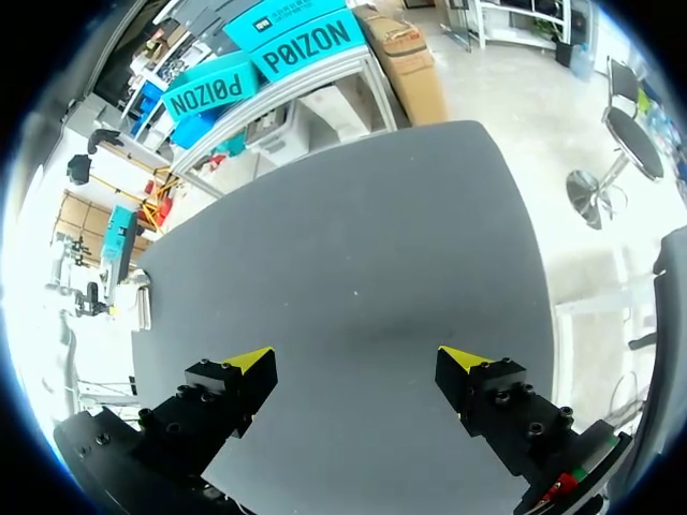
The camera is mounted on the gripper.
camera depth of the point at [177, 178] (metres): 2.29
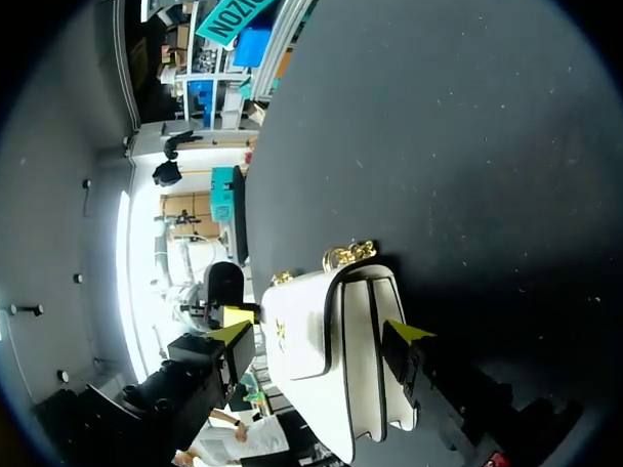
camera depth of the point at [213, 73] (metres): 1.93
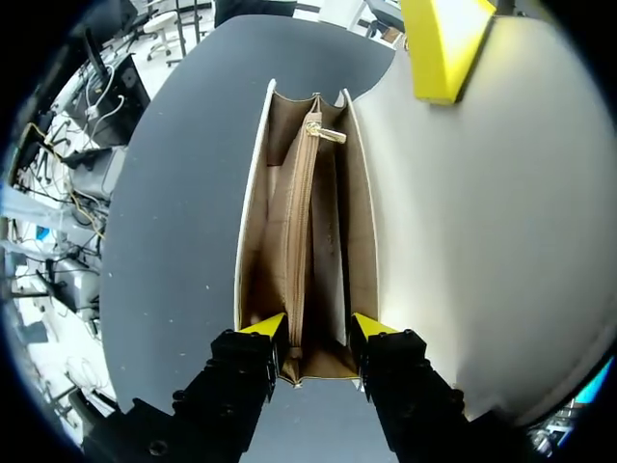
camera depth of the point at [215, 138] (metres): 0.20
